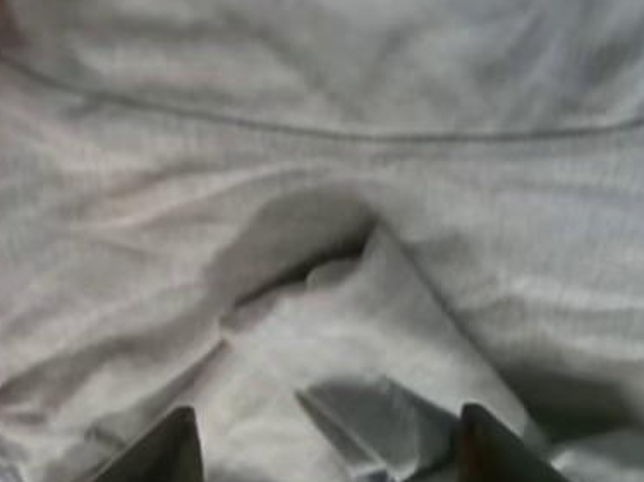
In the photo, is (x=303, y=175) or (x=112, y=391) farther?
(x=112, y=391)

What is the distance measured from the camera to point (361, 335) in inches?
5.98

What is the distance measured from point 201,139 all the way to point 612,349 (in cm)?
13.3

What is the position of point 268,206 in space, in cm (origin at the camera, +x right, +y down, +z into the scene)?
(-1.5, -0.9, 15.5)

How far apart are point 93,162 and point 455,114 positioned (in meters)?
0.10

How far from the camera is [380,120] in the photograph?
5.69 inches

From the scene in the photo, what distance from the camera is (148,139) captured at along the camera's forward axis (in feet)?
0.48

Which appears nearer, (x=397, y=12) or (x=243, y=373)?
(x=397, y=12)

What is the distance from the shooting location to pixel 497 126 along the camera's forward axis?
143 mm

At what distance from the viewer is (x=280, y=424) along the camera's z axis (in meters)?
0.17

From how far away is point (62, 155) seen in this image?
14.6 cm

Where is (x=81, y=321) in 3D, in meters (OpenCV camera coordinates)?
(-0.071, 0.024, 0.165)

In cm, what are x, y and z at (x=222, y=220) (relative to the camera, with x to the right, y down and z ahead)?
(-2.8, -0.6, 15.6)

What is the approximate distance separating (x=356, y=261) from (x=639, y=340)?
0.291 feet

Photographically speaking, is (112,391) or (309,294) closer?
(309,294)

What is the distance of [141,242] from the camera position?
0.16m

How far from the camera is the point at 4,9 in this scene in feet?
0.46

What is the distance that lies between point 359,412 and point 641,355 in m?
0.09

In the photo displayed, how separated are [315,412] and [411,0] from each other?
11.5 centimetres

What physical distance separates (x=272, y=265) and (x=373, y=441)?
0.06m

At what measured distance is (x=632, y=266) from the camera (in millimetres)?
154
